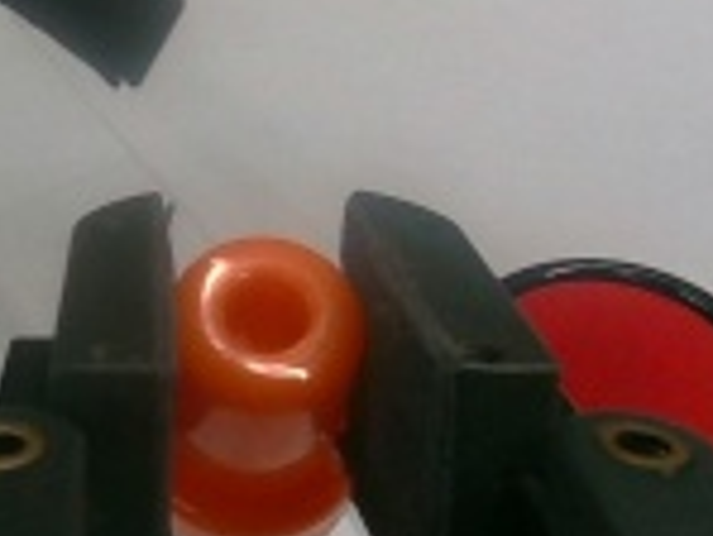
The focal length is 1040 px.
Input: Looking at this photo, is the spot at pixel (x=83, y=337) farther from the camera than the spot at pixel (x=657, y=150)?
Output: nope
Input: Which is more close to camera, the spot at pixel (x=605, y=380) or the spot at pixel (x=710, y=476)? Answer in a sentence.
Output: Comparing the spot at pixel (x=605, y=380) and the spot at pixel (x=710, y=476), the smaller distance from the camera belongs to the spot at pixel (x=710, y=476).
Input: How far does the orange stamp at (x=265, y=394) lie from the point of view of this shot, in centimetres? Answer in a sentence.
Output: Measured from the camera, the orange stamp at (x=265, y=394) is 8.8 cm away.
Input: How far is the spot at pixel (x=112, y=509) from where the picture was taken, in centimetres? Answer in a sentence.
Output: The distance between the lens and the spot at pixel (x=112, y=509) is 7.2 cm.
